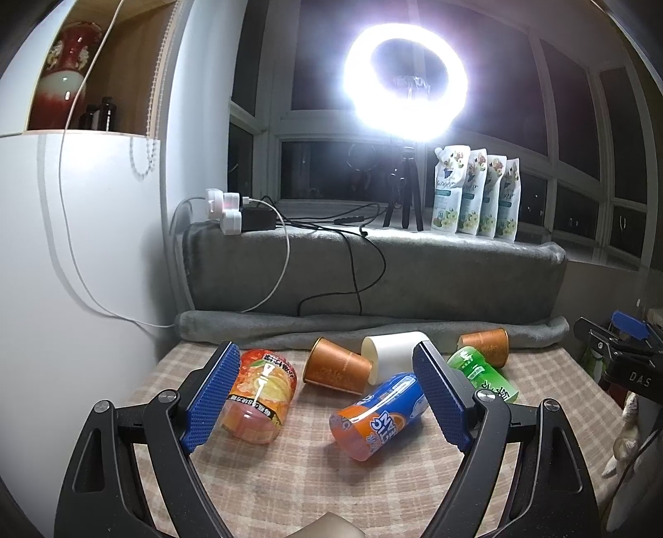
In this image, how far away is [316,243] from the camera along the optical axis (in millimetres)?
414

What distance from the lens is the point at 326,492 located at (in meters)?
0.186

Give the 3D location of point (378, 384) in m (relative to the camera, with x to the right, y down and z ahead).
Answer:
(0.071, 0.151, 0.327)

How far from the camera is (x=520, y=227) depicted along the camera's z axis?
1.088m

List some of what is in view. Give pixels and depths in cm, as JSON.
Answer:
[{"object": "white cup", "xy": [394, 356], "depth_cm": 32.6}, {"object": "blue-and-orange cup", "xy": [379, 414], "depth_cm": 22.9}, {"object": "orange-label cup", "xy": [259, 397], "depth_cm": 22.9}, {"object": "brown cup", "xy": [338, 371], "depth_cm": 31.3}]

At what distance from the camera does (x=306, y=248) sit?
1.370 ft

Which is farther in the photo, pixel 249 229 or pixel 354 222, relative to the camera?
pixel 354 222

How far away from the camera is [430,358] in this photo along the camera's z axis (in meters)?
0.096

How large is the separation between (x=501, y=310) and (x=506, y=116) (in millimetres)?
1191

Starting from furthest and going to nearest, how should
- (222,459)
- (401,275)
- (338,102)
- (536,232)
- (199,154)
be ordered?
(536,232) → (338,102) → (199,154) → (401,275) → (222,459)

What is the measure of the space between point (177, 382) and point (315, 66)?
51.53 inches

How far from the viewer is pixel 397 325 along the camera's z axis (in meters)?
0.422

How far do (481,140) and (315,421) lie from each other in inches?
52.61

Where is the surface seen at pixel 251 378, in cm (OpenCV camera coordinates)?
(-8.1, 10.9, 25.0)

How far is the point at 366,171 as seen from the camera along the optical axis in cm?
109.7

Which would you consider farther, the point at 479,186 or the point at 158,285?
the point at 479,186

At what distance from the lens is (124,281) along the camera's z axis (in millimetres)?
324

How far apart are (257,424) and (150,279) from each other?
0.346 m
